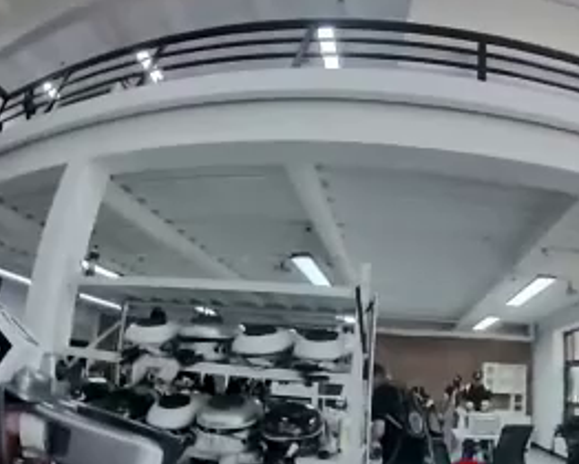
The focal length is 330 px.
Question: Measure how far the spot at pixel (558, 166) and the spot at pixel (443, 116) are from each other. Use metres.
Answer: 0.72 m.

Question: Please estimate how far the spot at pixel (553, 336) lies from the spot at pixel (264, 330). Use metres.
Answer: 4.89 m.

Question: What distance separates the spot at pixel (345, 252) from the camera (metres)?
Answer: 3.90 m.

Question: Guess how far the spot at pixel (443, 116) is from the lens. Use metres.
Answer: 1.79 m.

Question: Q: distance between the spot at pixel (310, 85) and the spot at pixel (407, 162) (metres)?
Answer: 0.72 m.

